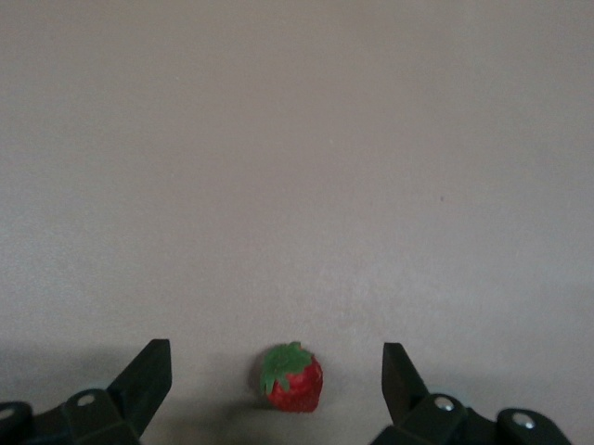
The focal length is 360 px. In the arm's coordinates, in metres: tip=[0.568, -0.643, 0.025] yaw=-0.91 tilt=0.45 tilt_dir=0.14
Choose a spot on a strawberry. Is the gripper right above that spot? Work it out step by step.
Strawberry: at (291, 379)
Spot straight below the gripper: (272, 360)
Offset right in the image ≈ 0.008 m
Offset up in the image ≈ -0.009 m
Image right, in the arm's axes = (cos(yaw), sin(yaw)) = (cos(-0.91), sin(-0.91)) = (0.614, -0.790)
Image up, in the arm's axes = (-sin(yaw), cos(yaw)) = (0.790, 0.614)
Move = offset right × image right + offset up × image up = 0.008 × (0.614, -0.790) + (-0.009) × (0.790, 0.614) = (-0.002, -0.012) m
Goal = tip + move = (0.568, -0.643) + (-0.002, -0.012) = (0.566, -0.655) m
Distance to move = √((-0.002)² + (-0.012)²) = 0.012 m
Lined up (within 0.02 m)? 0.012 < 0.02, so yes
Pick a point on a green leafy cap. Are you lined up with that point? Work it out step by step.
Green leafy cap: at (285, 359)
Spot straight below the gripper: (272, 360)
Offset right in the image ≈ 0.006 m
Offset up in the image ≈ 0.000 m
Image right, in the arm's axes = (cos(yaw), sin(yaw)) = (cos(-0.91), sin(-0.91)) = (0.614, -0.790)
Image up, in the arm's axes = (-sin(yaw), cos(yaw)) = (0.790, 0.614)
Move = offset right × image right + offset up × image up = 0.006 × (0.614, -0.790) + 0.000 × (0.790, 0.614) = (0.004, -0.005) m
Goal = tip + move = (0.568, -0.643) + (0.004, -0.005) = (0.572, -0.648) m
Distance to move = √(0.004² + (-0.005)²) = 0.006 m
Lined up (within 0.02 m)? 0.006 < 0.02, so yes
